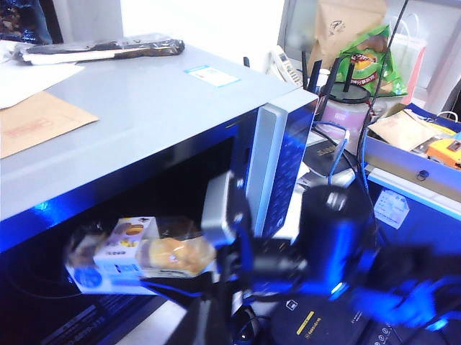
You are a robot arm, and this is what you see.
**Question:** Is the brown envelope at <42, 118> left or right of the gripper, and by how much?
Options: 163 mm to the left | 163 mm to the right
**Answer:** 163 mm to the left

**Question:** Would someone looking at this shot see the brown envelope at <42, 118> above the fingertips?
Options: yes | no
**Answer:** yes

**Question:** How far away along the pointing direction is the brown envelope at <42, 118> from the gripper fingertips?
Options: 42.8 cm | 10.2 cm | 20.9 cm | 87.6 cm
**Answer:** 20.9 cm

